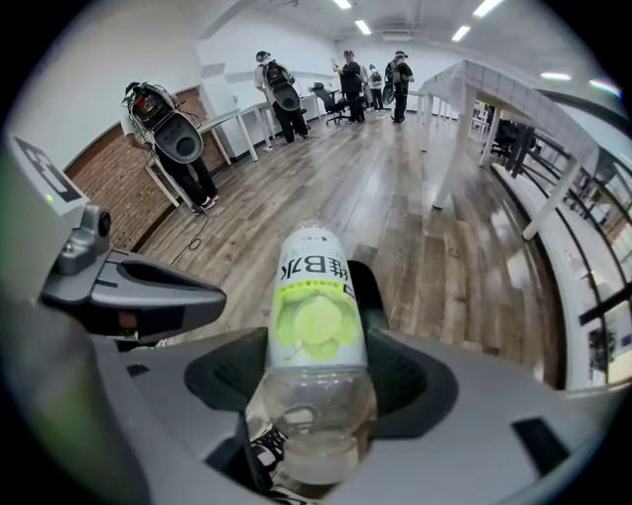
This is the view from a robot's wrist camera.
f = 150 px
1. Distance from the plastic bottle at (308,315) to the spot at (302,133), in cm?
295.2 centimeters
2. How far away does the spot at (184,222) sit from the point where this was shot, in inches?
50.3 inches
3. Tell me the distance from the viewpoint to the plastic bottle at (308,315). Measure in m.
0.073 meters
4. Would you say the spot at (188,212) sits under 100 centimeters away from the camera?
Nope
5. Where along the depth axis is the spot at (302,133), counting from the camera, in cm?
218.0 centimeters
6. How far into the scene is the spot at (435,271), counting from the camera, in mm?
520 millimeters
